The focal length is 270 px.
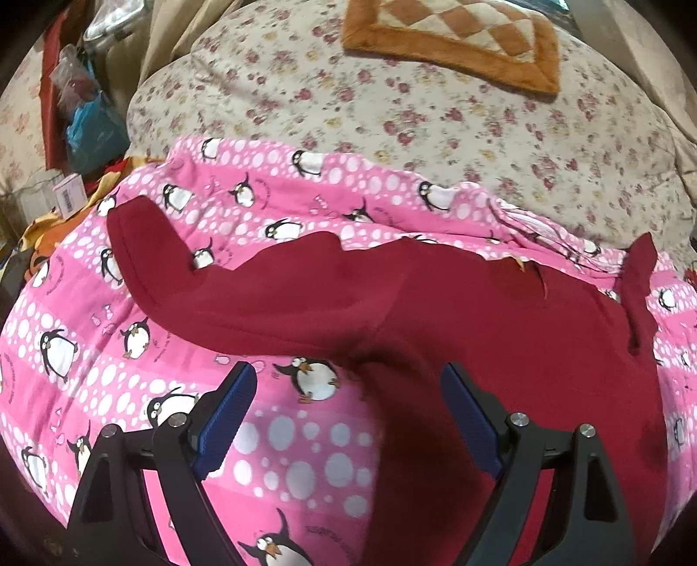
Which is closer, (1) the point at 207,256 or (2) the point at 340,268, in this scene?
(2) the point at 340,268

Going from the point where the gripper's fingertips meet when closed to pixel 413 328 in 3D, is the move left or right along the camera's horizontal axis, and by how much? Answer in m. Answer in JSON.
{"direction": "right", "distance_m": 0.051}

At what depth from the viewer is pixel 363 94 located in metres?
0.352

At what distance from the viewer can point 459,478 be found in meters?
0.120

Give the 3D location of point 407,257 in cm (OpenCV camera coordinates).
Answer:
(6.4, -3.8, 28.7)

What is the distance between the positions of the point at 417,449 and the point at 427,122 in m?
0.423

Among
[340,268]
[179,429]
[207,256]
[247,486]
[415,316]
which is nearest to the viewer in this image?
[179,429]

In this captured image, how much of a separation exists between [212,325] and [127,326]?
13.4cm

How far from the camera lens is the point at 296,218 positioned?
1.230 feet

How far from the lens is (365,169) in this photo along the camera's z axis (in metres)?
0.347

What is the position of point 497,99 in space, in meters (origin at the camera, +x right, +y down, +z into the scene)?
(0.254, -0.330, 0.316)

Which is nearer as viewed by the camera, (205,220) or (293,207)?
(205,220)

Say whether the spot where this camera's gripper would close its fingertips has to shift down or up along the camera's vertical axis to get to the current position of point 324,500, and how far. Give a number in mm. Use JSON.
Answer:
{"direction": "down", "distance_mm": 88}

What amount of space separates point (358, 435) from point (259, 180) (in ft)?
1.229

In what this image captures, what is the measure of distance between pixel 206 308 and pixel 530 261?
0.407 m

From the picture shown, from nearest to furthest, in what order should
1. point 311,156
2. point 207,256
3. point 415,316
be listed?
point 415,316
point 207,256
point 311,156

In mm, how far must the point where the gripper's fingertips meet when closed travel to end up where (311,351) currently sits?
64

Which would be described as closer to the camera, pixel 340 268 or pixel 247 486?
pixel 247 486

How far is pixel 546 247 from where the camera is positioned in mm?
337

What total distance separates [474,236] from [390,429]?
31.1cm

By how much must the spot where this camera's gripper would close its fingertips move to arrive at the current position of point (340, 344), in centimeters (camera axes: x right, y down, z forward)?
(-0.6, 0.3, 5.9)

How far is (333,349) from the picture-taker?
189 mm

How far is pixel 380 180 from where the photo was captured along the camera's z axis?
346mm

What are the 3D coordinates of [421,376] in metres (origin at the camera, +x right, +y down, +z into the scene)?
(0.049, 0.056, 0.170)

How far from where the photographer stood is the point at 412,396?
0.159 metres

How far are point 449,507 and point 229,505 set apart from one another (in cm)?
13.3

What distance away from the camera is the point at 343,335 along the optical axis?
7.55 inches
